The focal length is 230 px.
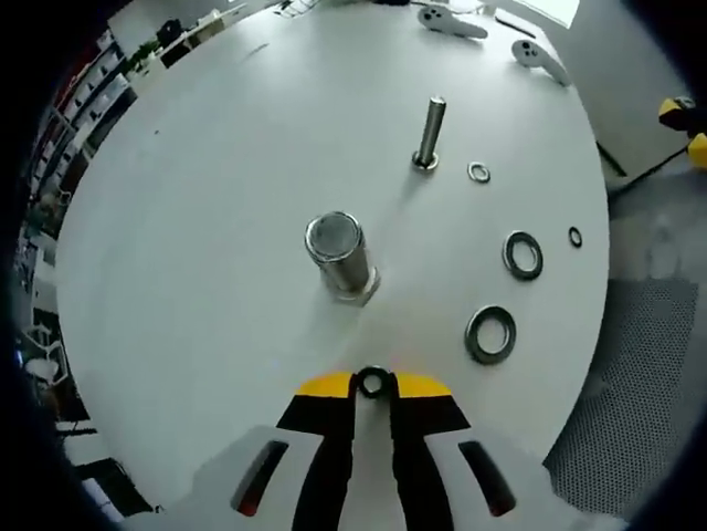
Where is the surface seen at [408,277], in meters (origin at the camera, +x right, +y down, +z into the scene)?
(0.024, 0.004, 0.137)

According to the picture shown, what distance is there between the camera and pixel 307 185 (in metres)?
0.154

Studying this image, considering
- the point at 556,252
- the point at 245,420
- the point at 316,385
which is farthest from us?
the point at 556,252

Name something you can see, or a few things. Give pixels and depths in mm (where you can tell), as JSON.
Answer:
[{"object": "tiny ring", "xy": [573, 237]}, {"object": "small dark washer", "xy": [363, 381], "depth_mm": 123}, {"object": "thick threaded stud", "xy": [337, 254], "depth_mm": 72}, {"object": "thin stud", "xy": [430, 131], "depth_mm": 119}]

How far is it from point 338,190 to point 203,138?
0.184m

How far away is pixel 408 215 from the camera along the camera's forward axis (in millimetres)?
147

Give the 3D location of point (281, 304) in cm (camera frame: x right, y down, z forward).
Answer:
(-5.3, 2.1, 13.5)

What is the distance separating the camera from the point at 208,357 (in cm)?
12.6

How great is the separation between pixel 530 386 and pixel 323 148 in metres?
0.232

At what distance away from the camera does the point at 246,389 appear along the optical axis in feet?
0.398

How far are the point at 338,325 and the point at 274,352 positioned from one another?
44 millimetres

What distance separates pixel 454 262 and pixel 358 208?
0.230 ft

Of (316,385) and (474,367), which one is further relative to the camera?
(474,367)

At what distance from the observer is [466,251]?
0.140 m

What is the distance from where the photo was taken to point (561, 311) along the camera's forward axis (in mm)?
128

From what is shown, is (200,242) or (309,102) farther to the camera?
(309,102)

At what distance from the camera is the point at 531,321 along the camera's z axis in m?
0.128

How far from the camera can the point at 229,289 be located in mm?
138
